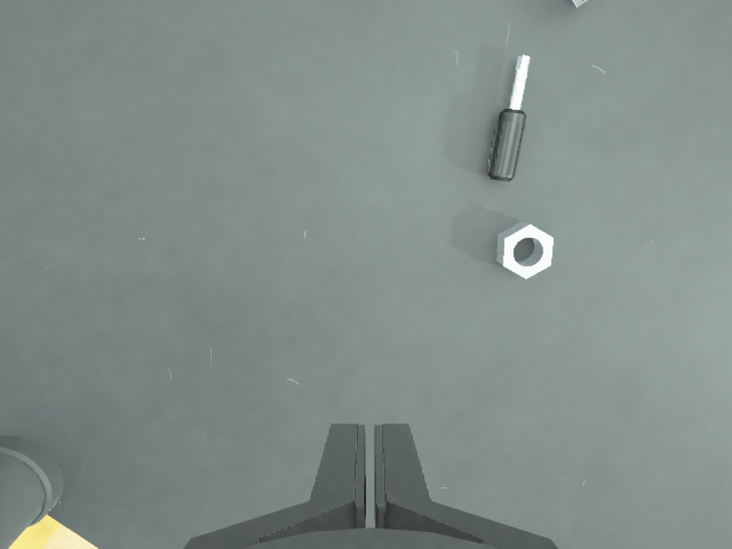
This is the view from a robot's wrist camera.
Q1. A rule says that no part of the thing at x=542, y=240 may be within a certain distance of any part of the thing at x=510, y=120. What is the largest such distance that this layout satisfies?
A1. 37 mm

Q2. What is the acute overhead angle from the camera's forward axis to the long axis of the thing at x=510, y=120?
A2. 10 deg

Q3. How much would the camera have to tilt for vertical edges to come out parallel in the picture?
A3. 75 deg

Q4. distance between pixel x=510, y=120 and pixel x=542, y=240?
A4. 97 mm

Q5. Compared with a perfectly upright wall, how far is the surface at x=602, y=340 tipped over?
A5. 90 deg

